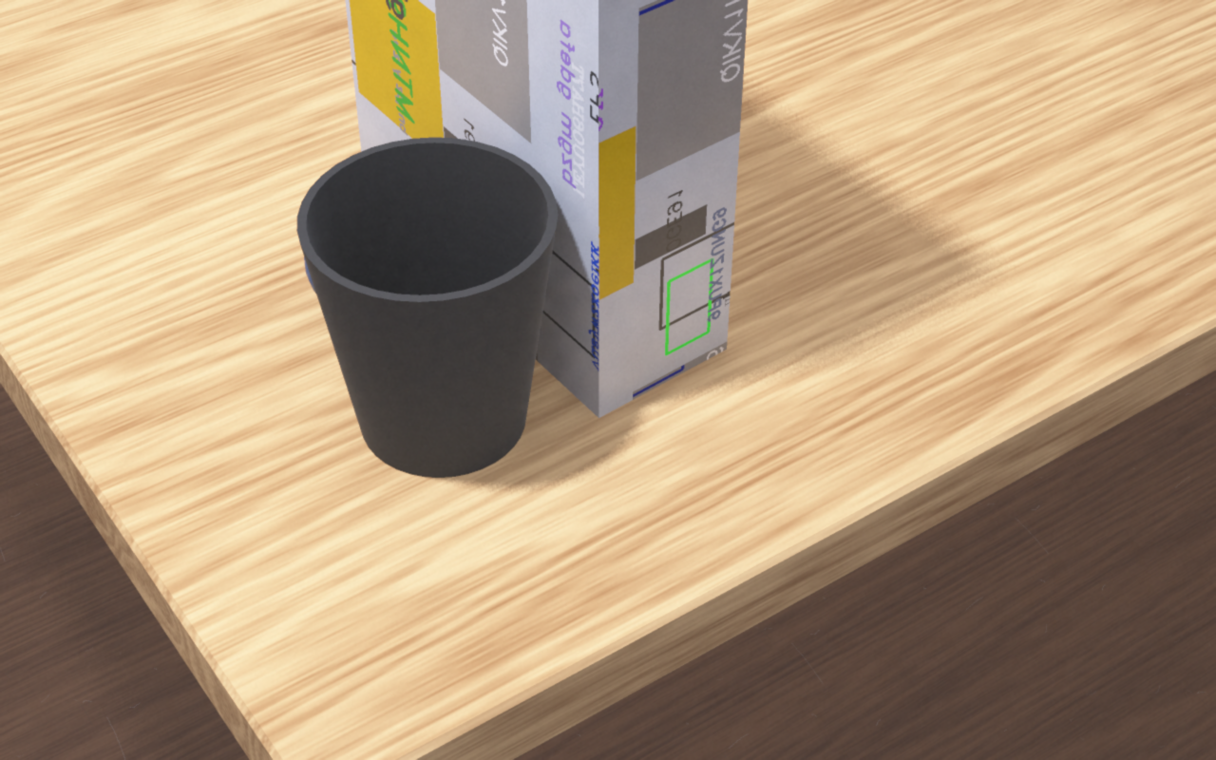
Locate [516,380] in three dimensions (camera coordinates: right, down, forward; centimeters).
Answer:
(-3.0, 0.0, 62.8)

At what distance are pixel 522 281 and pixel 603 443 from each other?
89 millimetres

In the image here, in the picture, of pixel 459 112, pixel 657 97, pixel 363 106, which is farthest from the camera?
pixel 363 106

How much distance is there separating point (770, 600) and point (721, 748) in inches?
39.44

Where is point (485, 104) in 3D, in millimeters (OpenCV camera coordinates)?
(-40, -90, 635)

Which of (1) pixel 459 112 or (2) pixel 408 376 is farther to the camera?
(1) pixel 459 112

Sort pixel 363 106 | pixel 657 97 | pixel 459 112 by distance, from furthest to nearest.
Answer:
pixel 363 106 → pixel 459 112 → pixel 657 97

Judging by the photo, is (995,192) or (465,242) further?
(995,192)

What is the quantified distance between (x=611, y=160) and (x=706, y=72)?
0.040 metres

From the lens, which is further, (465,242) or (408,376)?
(465,242)

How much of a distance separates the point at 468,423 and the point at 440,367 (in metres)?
0.032

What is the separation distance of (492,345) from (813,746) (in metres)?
1.075

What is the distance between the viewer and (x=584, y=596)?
0.610 meters

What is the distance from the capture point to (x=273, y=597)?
610 mm

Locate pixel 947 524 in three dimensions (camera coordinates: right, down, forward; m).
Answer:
(0.312, 0.133, 1.788)

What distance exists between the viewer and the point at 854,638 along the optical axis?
5.549ft

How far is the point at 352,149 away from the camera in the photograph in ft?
2.550

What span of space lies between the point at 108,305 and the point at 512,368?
17.8cm

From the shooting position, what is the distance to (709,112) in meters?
0.610

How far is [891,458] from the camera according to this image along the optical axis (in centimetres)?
65.4

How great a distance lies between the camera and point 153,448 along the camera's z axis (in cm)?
65.7

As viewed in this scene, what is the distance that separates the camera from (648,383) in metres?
0.673

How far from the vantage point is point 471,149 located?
24.90 inches
